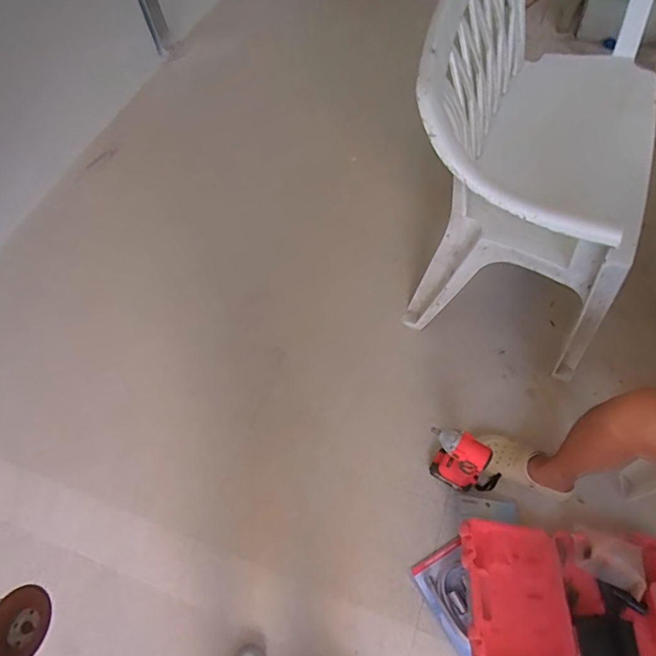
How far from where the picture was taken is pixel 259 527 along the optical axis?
1275mm

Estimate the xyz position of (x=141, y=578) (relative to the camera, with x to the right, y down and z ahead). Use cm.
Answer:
(-49.1, 66.4, 122.5)

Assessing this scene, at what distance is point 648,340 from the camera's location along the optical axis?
1.494m

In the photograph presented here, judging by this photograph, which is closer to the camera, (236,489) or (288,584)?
(288,584)

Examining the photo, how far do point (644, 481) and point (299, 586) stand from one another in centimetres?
92.4

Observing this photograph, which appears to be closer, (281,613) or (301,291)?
(281,613)

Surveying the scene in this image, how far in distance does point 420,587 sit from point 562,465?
452 millimetres

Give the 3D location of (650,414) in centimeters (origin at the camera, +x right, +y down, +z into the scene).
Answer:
(54.7, 14.8, 76.5)

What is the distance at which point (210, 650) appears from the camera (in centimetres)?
110.2

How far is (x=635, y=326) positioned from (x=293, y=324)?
1239 mm

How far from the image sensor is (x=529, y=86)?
1.481m

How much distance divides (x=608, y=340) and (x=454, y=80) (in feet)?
3.527

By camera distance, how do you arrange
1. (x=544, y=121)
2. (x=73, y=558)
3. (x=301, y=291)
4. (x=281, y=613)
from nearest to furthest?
1. (x=281, y=613)
2. (x=73, y=558)
3. (x=544, y=121)
4. (x=301, y=291)

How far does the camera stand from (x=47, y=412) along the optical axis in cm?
157.5

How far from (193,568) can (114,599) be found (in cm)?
20.1

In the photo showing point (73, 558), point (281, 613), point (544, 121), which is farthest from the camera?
point (544, 121)

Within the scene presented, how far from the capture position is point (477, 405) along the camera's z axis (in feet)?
4.349

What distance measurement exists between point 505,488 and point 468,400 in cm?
25.7

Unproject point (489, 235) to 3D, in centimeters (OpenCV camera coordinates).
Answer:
(39.7, -22.4, 113.4)

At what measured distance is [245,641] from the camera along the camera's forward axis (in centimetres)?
110.5

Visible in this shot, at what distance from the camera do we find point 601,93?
1416 millimetres

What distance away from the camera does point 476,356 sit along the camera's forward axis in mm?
1426

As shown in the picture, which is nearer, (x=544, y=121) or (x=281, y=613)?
(x=281, y=613)
